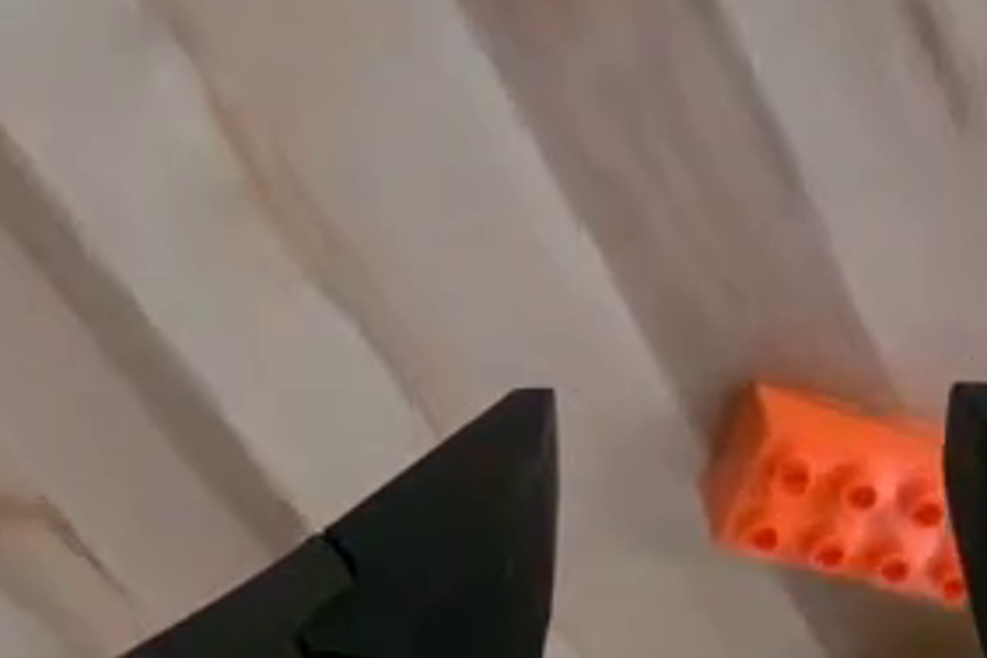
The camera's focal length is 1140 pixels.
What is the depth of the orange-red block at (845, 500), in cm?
25.7
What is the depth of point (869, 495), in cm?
25.1
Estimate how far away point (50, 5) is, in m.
0.21
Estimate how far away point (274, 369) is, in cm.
24.3
